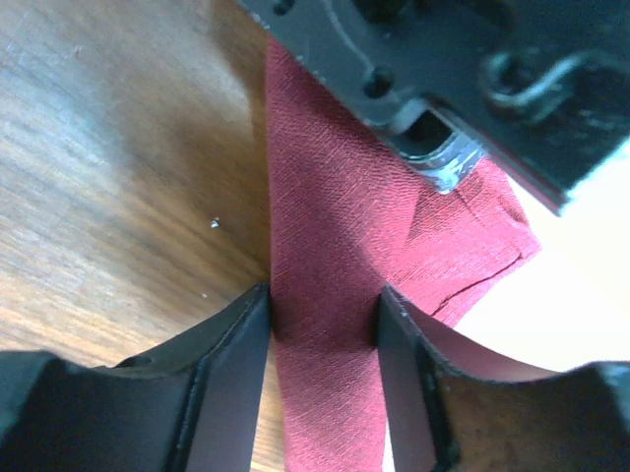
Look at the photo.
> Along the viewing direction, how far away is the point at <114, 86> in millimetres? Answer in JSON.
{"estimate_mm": 104}
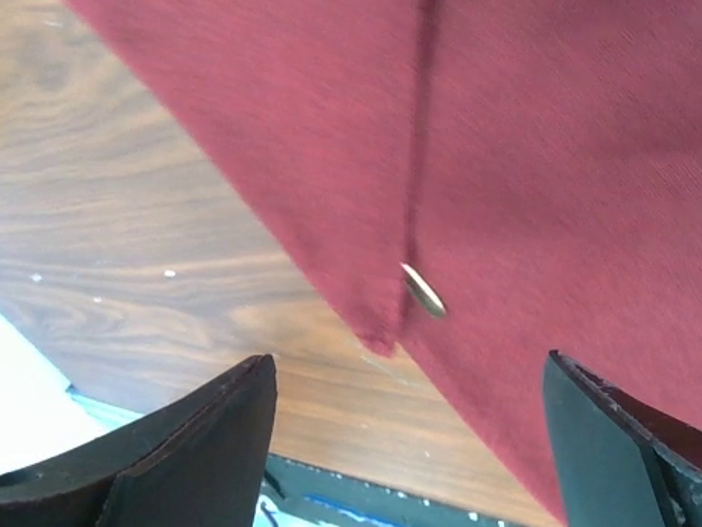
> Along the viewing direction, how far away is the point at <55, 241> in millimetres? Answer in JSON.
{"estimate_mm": 481}
